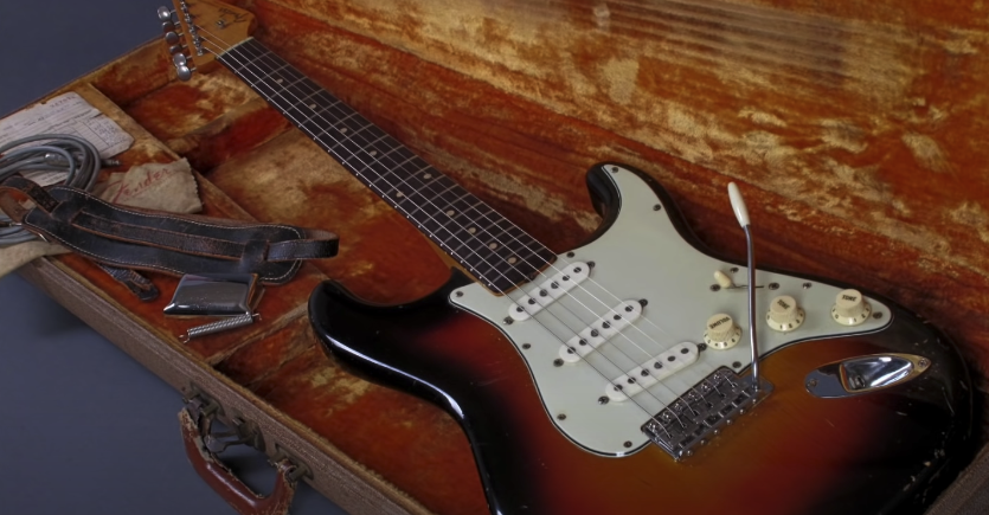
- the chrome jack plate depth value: 1095 mm
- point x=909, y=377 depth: 1092 mm
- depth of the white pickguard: 1164 mm
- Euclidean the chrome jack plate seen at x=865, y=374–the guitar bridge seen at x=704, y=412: 105 mm
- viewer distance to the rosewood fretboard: 1329 mm
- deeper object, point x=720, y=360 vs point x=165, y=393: Point x=165, y=393
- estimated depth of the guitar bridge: 1099 mm
